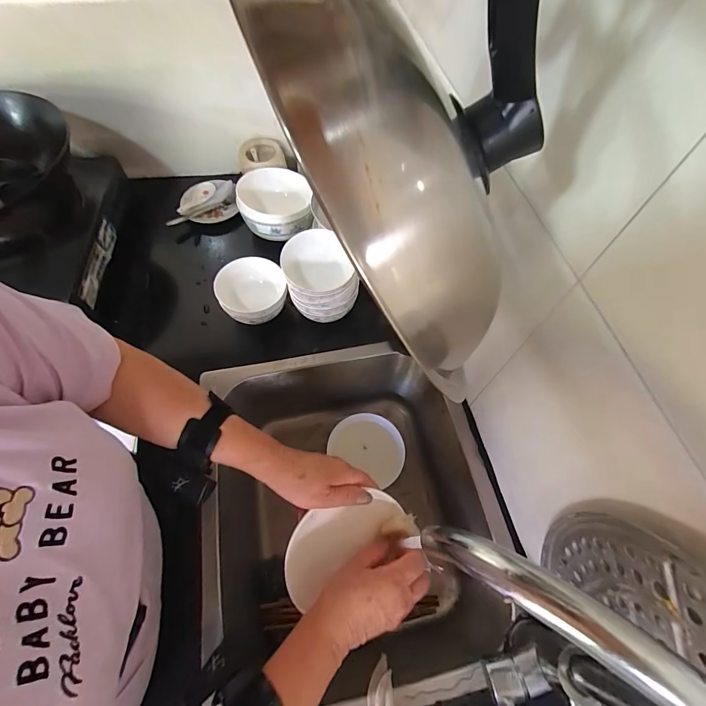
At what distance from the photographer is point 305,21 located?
151 mm

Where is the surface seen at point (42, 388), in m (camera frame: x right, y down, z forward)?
(-0.238, 0.027, 0.274)

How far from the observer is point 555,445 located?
0.36 meters

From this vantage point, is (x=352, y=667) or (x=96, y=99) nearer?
(x=352, y=667)

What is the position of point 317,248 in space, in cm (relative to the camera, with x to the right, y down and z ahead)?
(-5.5, -16.3, 55.5)

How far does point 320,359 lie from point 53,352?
35.7 cm

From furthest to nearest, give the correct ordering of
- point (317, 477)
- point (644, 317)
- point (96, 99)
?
point (96, 99) > point (317, 477) > point (644, 317)

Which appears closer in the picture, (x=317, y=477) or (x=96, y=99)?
(x=317, y=477)

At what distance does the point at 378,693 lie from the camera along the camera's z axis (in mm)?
391

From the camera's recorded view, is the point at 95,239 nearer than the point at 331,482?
No

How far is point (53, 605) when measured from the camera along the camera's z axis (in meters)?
0.22

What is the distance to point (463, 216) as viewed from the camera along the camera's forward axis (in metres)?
0.19

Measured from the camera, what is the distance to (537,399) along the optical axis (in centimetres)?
37.9

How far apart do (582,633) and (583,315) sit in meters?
0.21

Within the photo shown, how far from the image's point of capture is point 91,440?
275 mm

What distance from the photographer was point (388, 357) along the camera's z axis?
23.52 inches

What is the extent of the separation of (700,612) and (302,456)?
32.4cm

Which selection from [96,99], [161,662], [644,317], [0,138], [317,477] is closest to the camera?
[644,317]

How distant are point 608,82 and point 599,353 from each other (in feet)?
0.60

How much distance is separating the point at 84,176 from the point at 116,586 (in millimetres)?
723

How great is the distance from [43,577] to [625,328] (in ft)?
1.35

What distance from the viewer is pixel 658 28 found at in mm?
197

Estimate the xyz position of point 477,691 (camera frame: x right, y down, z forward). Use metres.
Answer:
(0.141, 0.383, 0.405)
